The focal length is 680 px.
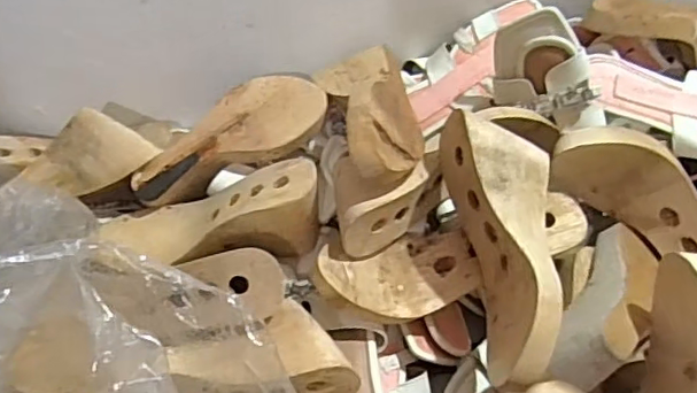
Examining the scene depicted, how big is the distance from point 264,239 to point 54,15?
0.297m

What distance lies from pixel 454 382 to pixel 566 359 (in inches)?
4.48

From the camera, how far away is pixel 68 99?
70.0 centimetres

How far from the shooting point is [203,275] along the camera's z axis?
539 millimetres

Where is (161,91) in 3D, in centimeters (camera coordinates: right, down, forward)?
(-19.5, -11.0, 70.2)

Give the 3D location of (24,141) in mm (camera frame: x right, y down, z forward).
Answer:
(-334, -56, 693)

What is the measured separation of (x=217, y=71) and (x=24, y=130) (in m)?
0.216

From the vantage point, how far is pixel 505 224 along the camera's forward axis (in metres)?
0.527

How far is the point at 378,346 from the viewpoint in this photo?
1.895 ft

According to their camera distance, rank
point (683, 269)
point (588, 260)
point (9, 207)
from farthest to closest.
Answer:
point (588, 260) → point (9, 207) → point (683, 269)

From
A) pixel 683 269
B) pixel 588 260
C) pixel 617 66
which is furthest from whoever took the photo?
pixel 617 66

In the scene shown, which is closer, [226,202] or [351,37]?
[226,202]

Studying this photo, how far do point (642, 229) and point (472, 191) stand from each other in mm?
185

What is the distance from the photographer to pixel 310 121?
65.1 centimetres

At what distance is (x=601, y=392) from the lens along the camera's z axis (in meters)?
0.573

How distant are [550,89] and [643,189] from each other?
12.1 cm

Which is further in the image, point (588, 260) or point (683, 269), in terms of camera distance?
point (588, 260)

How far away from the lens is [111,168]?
0.633 metres

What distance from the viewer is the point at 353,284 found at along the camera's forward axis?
0.564 metres

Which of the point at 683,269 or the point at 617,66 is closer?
the point at 683,269

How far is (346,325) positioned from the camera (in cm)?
57.4

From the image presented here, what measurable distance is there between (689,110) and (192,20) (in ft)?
1.581

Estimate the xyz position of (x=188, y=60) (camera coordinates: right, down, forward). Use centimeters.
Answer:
(-16.2, -13.8, 68.3)
